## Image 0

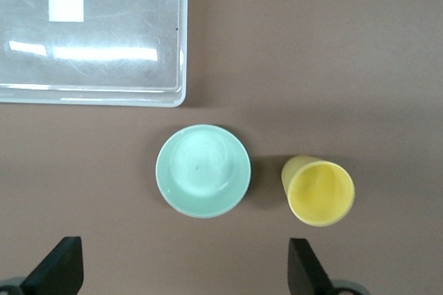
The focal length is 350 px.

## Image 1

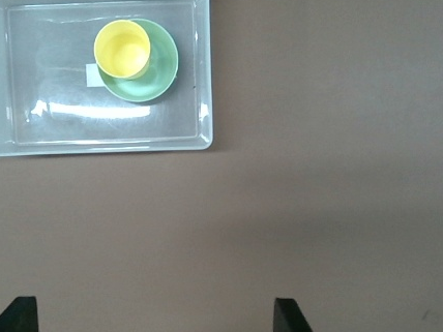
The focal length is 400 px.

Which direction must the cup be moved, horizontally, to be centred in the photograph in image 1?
Right.

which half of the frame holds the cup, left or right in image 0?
Right.

